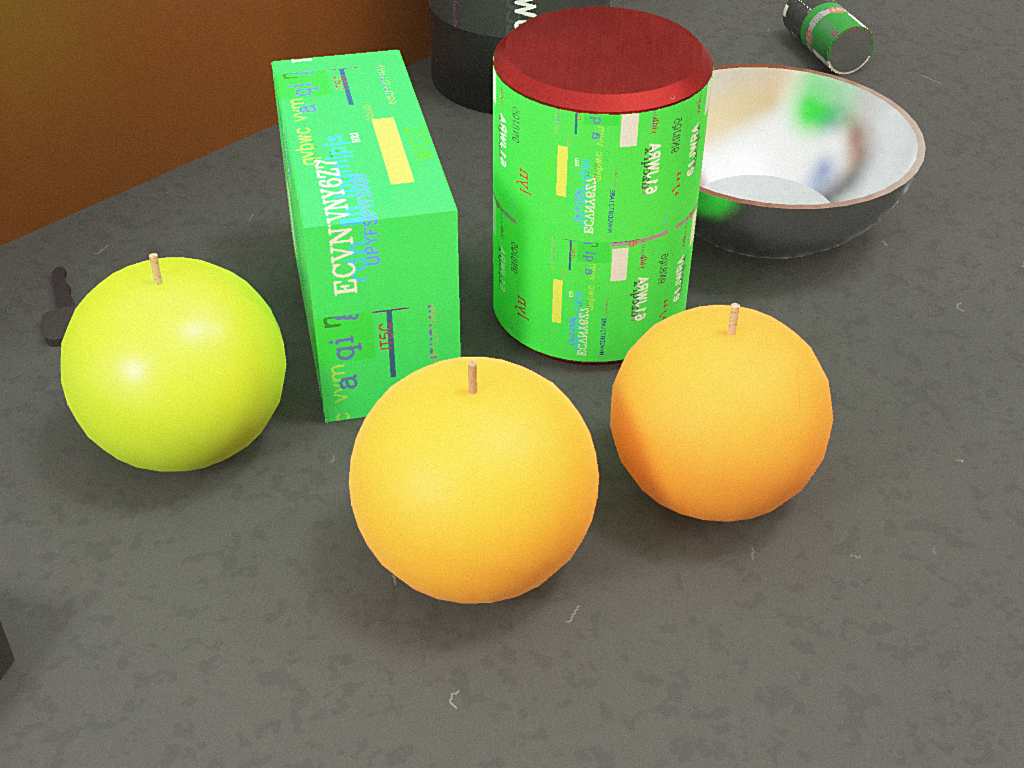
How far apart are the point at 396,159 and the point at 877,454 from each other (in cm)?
19.1

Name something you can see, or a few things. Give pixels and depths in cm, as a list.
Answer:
- box (367,225): 40.9 cm
- battery (829,33): 65.2 cm

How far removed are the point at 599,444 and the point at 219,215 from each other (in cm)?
21.1

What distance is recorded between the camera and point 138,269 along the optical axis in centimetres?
41.5

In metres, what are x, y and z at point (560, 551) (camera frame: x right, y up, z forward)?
(0.014, -0.047, 0.368)

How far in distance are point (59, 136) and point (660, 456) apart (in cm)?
29.9

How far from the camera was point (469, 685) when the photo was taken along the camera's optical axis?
37.1cm

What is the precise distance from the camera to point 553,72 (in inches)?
16.64

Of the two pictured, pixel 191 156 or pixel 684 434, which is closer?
pixel 684 434

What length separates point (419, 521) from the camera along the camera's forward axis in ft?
1.163

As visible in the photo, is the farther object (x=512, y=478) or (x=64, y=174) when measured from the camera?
(x=64, y=174)

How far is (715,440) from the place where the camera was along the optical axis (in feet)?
1.248

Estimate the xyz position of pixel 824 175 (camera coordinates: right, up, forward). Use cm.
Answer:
(13.6, 9.1, 56.8)

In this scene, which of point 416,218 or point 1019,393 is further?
point 1019,393

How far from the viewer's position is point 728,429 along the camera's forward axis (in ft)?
1.246

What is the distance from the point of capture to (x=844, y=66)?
0.660 meters

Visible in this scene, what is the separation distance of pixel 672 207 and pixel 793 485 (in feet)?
0.354

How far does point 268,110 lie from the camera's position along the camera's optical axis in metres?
0.612
